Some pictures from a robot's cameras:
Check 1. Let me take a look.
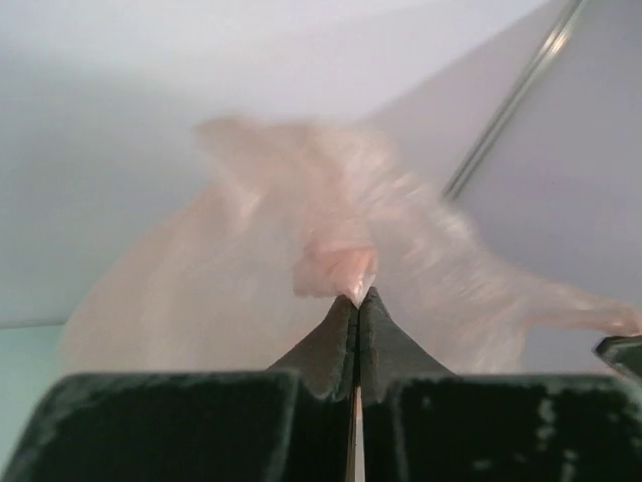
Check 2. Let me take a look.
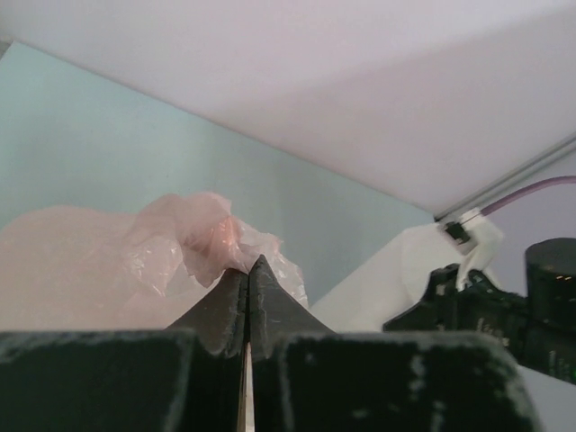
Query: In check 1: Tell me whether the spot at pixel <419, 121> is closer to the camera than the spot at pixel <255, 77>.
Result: No
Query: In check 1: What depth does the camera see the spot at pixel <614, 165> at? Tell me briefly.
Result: The depth is 766 mm.
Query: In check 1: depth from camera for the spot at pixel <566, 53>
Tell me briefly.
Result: I'd say 848 mm.
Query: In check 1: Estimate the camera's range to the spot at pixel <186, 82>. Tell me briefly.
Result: About 589 mm from the camera.
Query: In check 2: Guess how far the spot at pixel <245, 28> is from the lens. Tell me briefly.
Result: Maybe 679 mm.
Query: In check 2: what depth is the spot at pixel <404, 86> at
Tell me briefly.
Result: The spot at pixel <404, 86> sits about 803 mm away.
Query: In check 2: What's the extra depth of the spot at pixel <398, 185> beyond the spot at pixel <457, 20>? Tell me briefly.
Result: Something like 375 mm.
